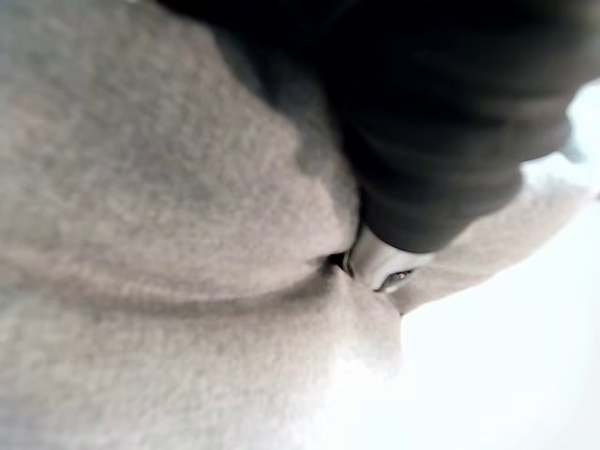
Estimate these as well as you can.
Q1. Which is nearer in depth, pixel 195,357 or pixel 583,143?
A1. Pixel 195,357

Q2. Measure how far pixel 92,146 and the grey fabric at 169,234 are from each other. In inches, please.
A2. Approximately 0.7 in

Q3. Estimate how far from the lens the grey fabric at 169,234 is. In inches, please.
A3. Approximately 2.1 in

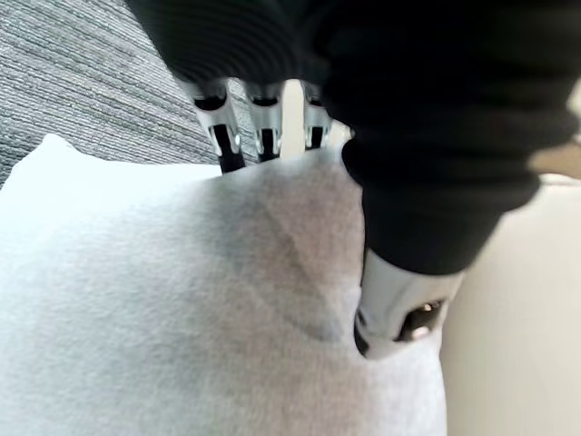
Q4. Which is nearer in depth, pixel 543,221 or the cushion at 182,299?
A4. The cushion at 182,299

Q5. Measure how far the cushion at 182,299 and pixel 72,343 are from each other. In inches, please.
A5. Approximately 1.5 in

Q6. Estimate how far from the lens pixel 526,127 is. In inches, please.
A6. Approximately 1.8 in

